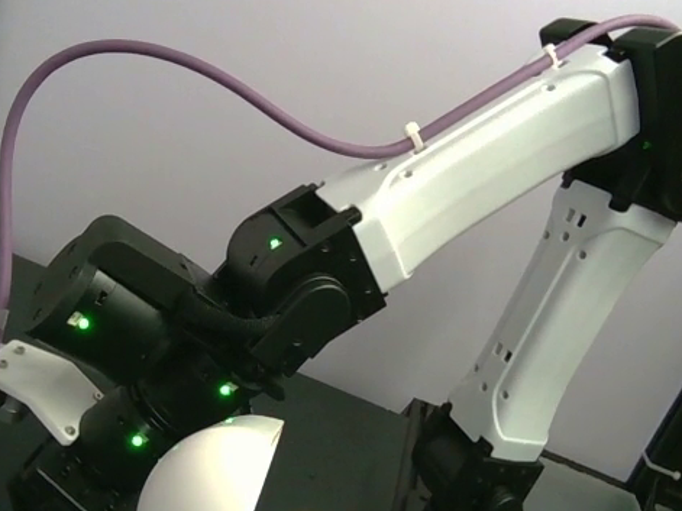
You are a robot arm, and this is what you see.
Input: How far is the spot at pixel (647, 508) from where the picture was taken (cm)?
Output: 74.2cm
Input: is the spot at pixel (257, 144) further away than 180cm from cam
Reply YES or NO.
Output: NO
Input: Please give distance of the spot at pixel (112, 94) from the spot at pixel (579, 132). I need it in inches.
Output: 24.0in
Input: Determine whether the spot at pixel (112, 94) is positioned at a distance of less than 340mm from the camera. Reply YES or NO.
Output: NO
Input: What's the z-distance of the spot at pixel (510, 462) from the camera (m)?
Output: 0.442m
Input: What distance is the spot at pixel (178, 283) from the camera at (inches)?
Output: 11.8in
